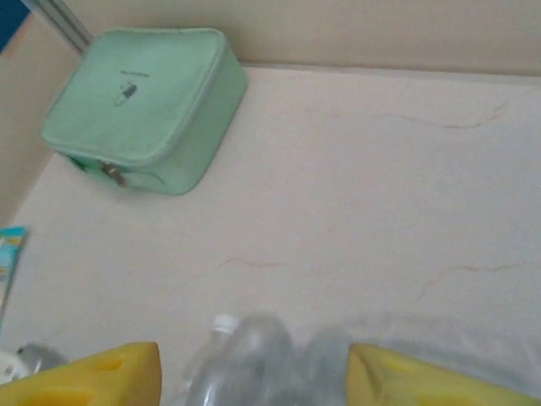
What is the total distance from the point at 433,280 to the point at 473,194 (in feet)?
0.342

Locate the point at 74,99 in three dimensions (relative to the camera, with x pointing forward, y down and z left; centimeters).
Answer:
(63.2, -15.3, 28.8)

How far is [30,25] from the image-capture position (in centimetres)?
72.7

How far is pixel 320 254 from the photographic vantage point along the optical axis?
0.495 metres

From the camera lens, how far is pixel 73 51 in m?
0.807

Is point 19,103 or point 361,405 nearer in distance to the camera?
point 361,405

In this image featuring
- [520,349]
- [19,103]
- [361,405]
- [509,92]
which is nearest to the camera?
[361,405]

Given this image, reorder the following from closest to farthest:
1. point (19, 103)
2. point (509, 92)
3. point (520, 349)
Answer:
point (520, 349) < point (509, 92) < point (19, 103)

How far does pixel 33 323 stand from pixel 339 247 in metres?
0.422

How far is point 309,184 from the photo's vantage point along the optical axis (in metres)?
0.542

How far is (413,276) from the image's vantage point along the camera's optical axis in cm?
45.2

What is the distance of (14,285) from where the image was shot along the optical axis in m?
0.620

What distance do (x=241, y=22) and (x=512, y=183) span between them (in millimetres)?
411

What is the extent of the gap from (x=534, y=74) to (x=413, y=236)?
0.823 ft

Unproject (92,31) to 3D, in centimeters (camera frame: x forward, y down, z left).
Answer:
(79.3, -31.5, 32.8)

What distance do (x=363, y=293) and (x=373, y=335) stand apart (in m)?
0.044

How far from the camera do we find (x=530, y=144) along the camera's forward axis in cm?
47.9

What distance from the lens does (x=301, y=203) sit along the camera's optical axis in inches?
20.99

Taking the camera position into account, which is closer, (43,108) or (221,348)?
(221,348)

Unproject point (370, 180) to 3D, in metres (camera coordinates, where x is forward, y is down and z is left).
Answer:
(0.518, -0.027, -0.116)

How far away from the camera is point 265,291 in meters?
0.495

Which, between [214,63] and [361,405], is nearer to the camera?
[361,405]
